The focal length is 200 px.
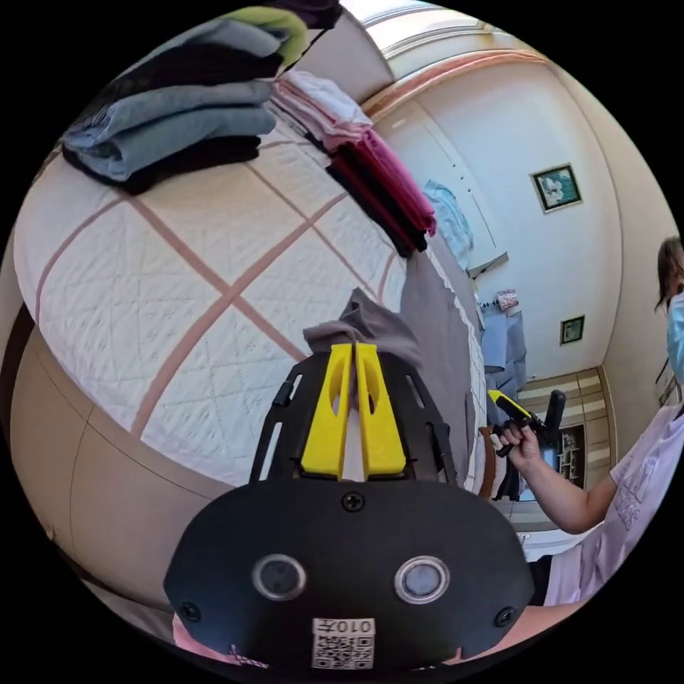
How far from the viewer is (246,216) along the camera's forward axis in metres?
0.327

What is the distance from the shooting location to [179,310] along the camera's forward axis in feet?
0.737

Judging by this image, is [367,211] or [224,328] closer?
[224,328]

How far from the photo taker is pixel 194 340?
0.237m

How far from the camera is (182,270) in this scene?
23.0 centimetres

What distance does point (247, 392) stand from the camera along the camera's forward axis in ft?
0.932

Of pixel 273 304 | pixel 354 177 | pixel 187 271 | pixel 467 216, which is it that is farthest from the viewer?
pixel 467 216

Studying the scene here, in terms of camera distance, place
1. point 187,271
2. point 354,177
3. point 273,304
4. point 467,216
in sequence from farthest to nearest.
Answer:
point 467,216, point 354,177, point 273,304, point 187,271

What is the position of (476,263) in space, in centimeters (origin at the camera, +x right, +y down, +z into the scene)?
(234.8, -151.7, 296.2)

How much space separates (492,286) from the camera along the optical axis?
3202 millimetres

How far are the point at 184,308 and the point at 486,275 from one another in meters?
4.267

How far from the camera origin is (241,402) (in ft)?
0.900

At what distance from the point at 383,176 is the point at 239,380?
86.5 centimetres

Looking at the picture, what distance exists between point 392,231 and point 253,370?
0.860 meters

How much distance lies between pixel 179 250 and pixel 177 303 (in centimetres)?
9.2

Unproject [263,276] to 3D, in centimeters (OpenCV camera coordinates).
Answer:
(-15.3, -13.3, 33.7)

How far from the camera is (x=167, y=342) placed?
0.208 m

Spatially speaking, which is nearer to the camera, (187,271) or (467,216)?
(187,271)

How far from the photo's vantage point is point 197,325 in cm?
24.2

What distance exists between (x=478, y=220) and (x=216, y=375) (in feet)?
12.445

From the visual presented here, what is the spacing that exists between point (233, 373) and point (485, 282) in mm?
4310

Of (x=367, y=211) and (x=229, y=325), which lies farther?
(x=367, y=211)

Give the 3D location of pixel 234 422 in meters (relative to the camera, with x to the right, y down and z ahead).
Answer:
(-0.169, 0.112, 0.262)
